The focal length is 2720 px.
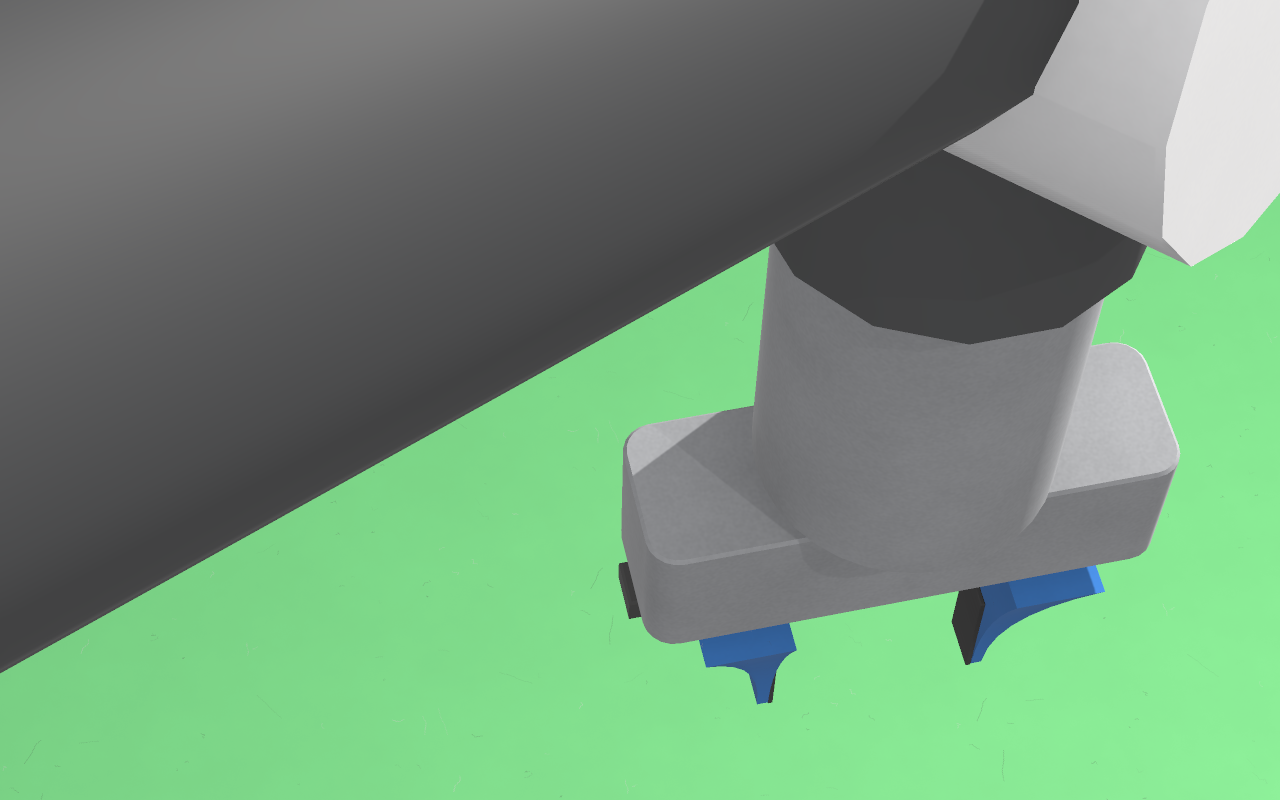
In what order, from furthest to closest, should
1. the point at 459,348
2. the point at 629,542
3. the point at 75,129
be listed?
1. the point at 629,542
2. the point at 459,348
3. the point at 75,129

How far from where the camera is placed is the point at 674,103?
245 millimetres

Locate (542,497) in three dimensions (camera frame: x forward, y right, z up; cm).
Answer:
(194.9, -7.0, -7.0)

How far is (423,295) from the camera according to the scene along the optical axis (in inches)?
8.79

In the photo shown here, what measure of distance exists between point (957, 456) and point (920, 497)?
0.013m

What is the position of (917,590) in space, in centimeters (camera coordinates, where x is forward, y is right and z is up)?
(48.3, 4.9, -3.4)

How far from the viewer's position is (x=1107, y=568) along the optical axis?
75.01 inches

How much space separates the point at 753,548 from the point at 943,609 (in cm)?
144.1

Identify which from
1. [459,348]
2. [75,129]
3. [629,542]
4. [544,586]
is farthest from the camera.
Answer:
[544,586]

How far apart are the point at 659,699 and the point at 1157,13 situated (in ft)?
5.089

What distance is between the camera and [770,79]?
257 mm

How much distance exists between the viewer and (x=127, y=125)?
0.199m

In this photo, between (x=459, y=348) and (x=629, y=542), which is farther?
(x=629, y=542)

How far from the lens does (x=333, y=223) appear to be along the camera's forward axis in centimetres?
21.2

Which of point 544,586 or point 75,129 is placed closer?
point 75,129

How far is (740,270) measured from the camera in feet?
6.904

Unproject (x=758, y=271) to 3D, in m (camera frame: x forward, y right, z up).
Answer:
(2.104, 0.092, 0.099)

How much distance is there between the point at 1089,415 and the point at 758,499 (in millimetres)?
61

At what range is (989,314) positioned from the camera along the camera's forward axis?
38.1cm

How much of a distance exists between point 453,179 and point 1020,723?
1.633m

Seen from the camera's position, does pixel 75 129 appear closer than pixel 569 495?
Yes

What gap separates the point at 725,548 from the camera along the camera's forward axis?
0.457 metres

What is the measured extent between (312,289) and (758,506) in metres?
0.256
